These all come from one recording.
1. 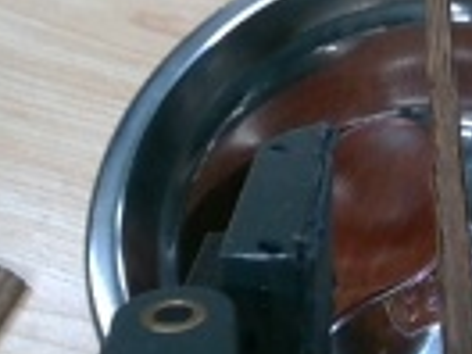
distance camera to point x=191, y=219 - 18.2 centimetres
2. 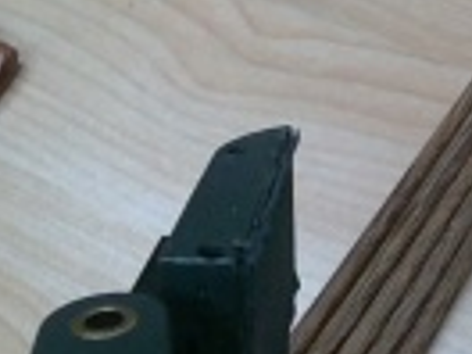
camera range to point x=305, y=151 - 21.4 centimetres
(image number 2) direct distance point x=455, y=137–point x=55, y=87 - 12.3 centimetres
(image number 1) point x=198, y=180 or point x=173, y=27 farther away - point x=173, y=27
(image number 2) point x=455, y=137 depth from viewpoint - 20.1 centimetres
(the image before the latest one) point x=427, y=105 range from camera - 19.5 centimetres
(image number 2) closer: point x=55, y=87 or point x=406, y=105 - point x=406, y=105
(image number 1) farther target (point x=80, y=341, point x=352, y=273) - point x=80, y=341
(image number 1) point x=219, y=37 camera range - 18.7 centimetres
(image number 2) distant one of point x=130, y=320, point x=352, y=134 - point x=352, y=134
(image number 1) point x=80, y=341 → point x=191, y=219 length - 5.2 centimetres
